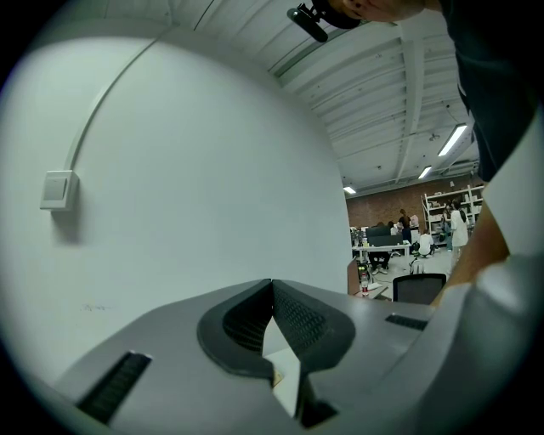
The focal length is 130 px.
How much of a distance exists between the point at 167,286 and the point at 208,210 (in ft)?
0.787

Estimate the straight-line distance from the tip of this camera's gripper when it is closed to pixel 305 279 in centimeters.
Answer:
65.1

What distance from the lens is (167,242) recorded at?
0.270m

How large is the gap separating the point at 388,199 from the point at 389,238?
3.526m

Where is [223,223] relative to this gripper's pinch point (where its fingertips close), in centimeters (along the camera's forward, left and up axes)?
(28.2, 16.0, 3.9)

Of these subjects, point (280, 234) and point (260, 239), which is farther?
point (280, 234)

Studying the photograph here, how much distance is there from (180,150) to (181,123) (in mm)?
109

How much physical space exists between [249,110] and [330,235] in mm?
1016

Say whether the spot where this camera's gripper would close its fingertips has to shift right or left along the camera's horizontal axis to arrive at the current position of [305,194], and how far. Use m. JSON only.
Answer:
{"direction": "right", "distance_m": 0.203}

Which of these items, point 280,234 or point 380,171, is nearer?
point 280,234

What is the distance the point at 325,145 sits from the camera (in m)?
1.329

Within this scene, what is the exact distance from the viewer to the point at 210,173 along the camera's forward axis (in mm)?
377

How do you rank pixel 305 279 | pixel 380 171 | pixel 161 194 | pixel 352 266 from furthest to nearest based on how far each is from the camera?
1. pixel 380 171
2. pixel 352 266
3. pixel 305 279
4. pixel 161 194

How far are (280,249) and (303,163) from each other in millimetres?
611

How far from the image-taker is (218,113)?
0.411 meters

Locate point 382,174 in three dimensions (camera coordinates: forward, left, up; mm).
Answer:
(3762, -4074, 1626)

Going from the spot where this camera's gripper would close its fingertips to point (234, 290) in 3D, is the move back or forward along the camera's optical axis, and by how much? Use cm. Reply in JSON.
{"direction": "back", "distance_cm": 2.4}

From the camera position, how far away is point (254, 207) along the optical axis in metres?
0.485

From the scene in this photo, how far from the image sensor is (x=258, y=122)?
0.572 meters

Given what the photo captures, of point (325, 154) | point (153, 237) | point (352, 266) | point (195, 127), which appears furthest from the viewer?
point (352, 266)

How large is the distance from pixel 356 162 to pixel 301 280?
3.569 m

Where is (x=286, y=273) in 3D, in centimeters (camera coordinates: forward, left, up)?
(56.1, -6.9, -25.6)

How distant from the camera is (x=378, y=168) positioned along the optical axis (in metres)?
3.264

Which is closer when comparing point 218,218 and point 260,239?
point 218,218

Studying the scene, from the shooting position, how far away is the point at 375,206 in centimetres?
512.1

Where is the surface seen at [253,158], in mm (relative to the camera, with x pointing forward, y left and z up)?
(515, 77, 256)

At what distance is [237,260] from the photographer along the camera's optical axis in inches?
15.97
